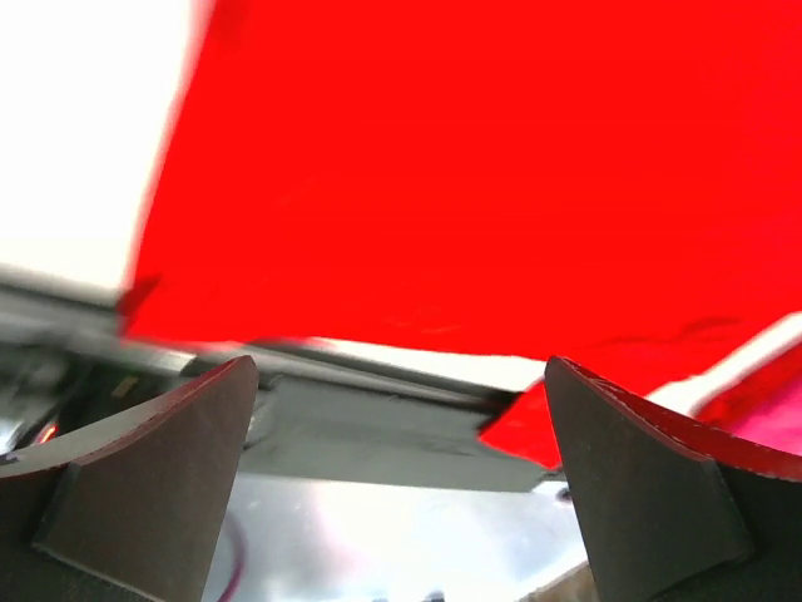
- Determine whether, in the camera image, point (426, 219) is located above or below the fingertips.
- above
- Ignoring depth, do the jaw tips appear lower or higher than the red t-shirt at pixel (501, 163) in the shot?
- lower
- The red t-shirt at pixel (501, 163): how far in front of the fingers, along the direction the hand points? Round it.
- ~0.16 metres
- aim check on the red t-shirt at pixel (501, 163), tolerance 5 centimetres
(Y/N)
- N
